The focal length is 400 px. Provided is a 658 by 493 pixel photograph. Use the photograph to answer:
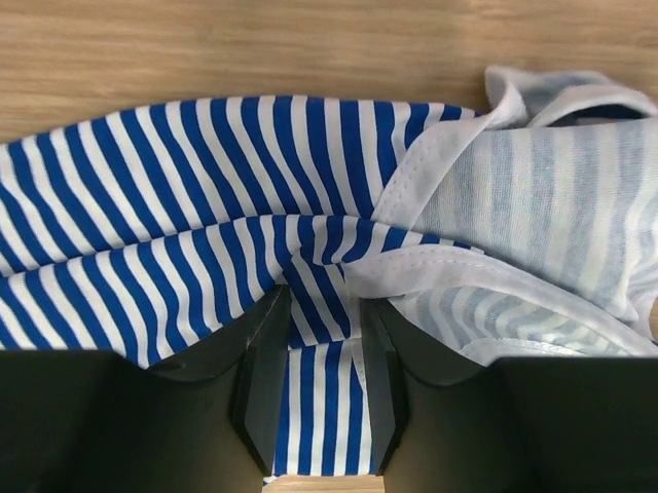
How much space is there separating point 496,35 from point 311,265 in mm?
95

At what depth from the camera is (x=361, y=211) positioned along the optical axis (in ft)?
0.432

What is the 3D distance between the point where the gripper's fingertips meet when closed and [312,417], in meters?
0.047

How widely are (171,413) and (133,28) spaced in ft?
0.393

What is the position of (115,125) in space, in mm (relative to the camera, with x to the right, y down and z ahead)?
(-68, -38, 127)

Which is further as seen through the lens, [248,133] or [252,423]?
[248,133]

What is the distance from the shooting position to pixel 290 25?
0.123 m

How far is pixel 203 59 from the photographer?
125 mm

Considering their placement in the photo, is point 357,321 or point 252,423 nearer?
point 252,423

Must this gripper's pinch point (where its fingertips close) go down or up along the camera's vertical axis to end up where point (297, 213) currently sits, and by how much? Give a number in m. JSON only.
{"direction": "up", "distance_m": 0.029}

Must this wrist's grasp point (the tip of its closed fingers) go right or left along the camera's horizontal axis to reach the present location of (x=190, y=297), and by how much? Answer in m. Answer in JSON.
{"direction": "left", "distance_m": 0.045}

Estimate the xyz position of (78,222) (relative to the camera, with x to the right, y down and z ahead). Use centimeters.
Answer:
(-8.5, -0.8, 13.5)

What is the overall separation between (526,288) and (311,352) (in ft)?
0.247

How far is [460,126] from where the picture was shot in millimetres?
117

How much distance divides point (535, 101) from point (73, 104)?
0.484 ft

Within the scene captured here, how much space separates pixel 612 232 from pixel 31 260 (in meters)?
0.189

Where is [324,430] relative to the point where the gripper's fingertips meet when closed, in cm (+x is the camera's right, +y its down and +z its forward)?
(0.0, 5.3, 0.4)

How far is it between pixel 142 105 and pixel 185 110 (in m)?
0.016

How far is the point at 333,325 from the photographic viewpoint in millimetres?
141

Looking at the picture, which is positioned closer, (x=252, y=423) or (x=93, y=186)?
(x=252, y=423)

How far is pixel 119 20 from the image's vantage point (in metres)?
0.120

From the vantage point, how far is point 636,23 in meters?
0.129

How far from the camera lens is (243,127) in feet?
0.411

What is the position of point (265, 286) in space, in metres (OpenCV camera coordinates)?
(-0.022, 0.013, 0.134)

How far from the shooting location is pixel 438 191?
0.406 feet
